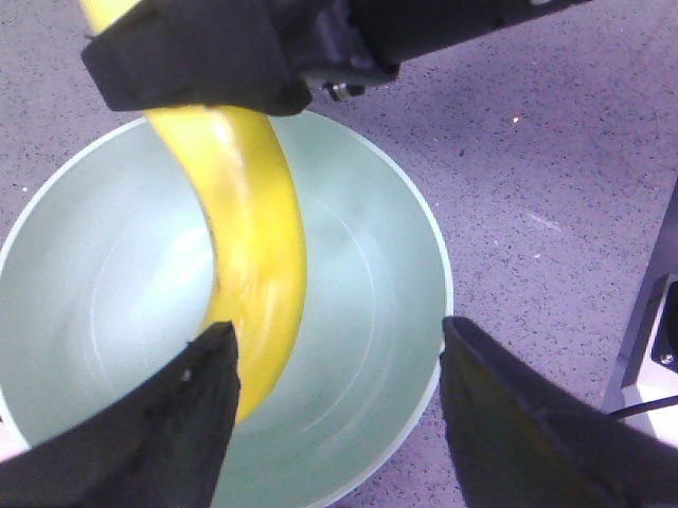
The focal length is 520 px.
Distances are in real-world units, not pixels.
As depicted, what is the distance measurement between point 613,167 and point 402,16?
0.322 m

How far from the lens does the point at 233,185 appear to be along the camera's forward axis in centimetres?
17.4

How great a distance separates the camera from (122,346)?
266 millimetres

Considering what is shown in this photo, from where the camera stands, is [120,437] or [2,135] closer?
[120,437]

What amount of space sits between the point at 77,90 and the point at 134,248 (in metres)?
0.161

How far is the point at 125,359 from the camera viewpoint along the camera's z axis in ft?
0.861

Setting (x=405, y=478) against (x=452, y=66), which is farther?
(x=452, y=66)

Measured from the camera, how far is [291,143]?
282 mm

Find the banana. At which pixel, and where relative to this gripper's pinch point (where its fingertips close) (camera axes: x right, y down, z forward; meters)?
(255, 243), offset (-0.028, -0.029, 0.062)

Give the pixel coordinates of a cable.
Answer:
(643, 406)

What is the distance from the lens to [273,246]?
18.0 centimetres

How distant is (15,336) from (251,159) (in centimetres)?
12.9

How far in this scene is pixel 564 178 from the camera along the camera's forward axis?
38.2 cm

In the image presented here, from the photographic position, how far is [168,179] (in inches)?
11.41

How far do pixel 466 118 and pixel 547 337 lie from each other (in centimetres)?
17.1

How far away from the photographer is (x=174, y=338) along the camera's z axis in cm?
28.2

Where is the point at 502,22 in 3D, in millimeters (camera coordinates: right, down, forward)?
(43, -55, 138)

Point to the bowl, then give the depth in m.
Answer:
(360, 319), 0.292 m

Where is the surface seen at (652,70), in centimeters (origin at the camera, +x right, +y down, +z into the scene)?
(25.8, -13.5, 43.6)

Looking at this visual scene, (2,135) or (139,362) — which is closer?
(139,362)
